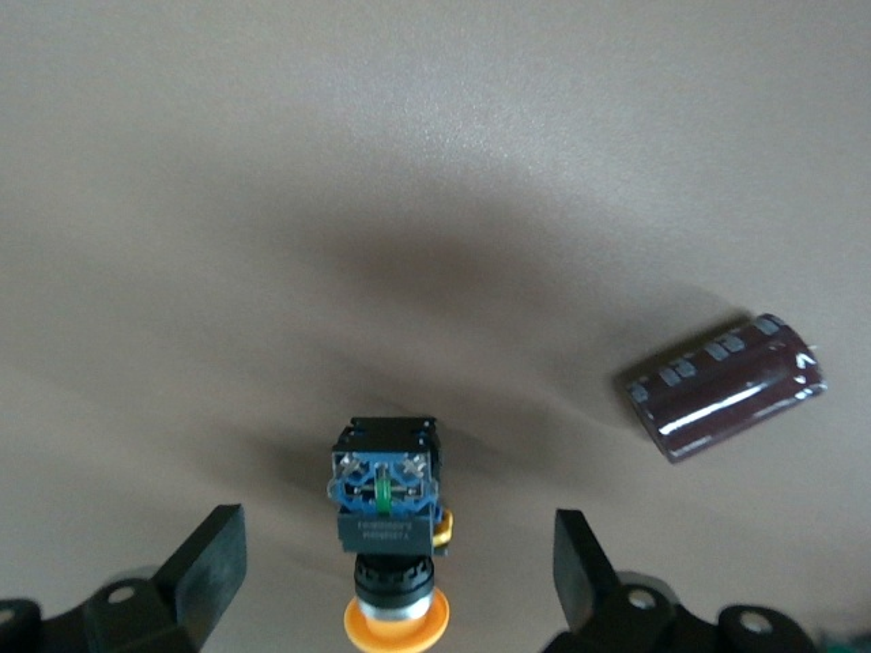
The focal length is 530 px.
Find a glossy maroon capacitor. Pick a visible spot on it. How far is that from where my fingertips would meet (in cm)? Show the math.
Where the fingertips would meet: at (404, 520), depth ~ 16.4 cm
Glossy maroon capacitor: at (727, 389), depth ~ 16.0 cm
Ahead = object depth - fingertip depth = 16.0 - 16.4 = -0.4 cm
Right of the fingertips ~ 9.9 cm
Down from the fingertips ~ -4.1 cm
Distance = sqrt(ahead**2 + right**2 + down**2) = sqrt((-0.4)**2 + 9.9**2 + (-4.1)**2) = 10.7 cm
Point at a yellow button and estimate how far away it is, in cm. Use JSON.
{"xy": [393, 535], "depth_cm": 17.6}
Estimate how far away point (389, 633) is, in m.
0.19
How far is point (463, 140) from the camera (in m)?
0.17
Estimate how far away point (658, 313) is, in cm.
18.0
